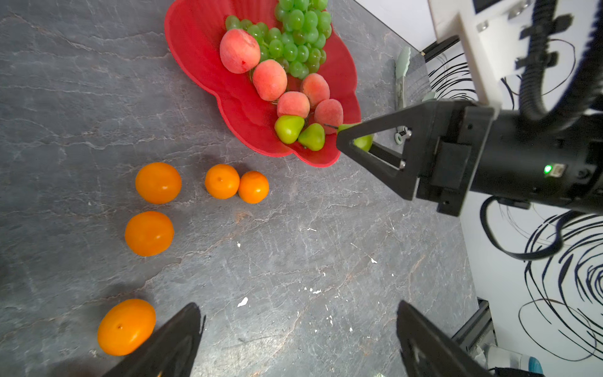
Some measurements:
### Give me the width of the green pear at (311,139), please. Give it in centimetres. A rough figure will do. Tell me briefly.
The width of the green pear at (311,139) is 3 centimetres.

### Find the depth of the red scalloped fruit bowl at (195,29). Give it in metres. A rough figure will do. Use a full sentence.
The distance between the lens and the red scalloped fruit bowl at (195,29) is 0.21 metres.

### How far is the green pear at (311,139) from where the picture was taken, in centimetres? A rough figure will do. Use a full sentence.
The green pear at (311,139) lies at roughly 25 centimetres from the camera.

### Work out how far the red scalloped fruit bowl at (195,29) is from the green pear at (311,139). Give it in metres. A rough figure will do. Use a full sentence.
The 3D distance between the red scalloped fruit bowl at (195,29) and the green pear at (311,139) comes to 0.16 metres.

